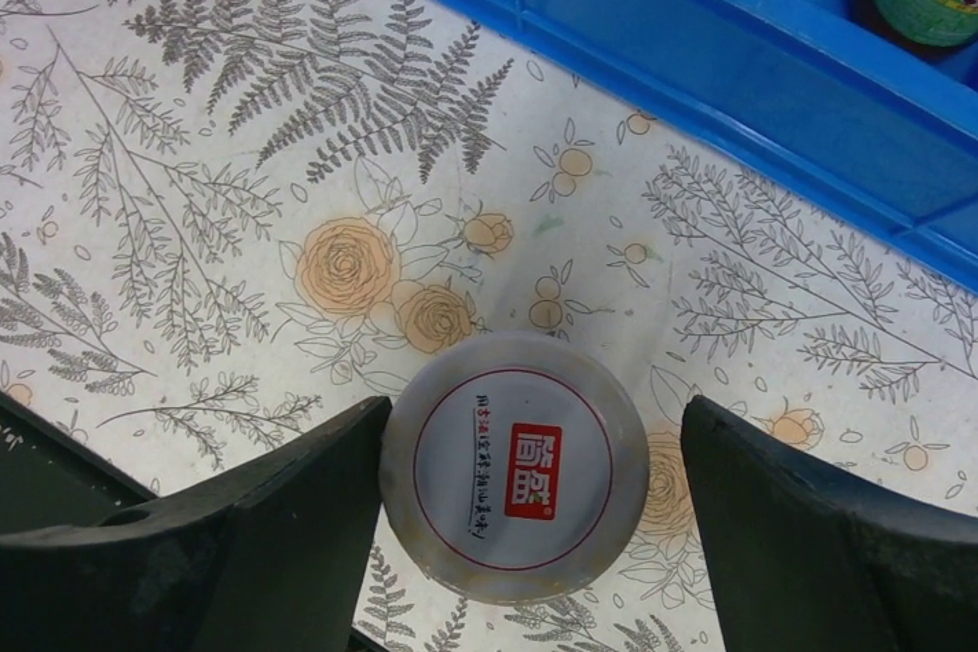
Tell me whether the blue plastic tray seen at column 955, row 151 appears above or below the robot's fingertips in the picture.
above

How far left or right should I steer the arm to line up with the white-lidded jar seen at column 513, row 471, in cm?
left 0.4 centimetres

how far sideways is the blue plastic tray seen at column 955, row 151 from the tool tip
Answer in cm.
right 11.7 centimetres

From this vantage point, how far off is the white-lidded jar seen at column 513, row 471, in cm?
about 12.7 centimetres

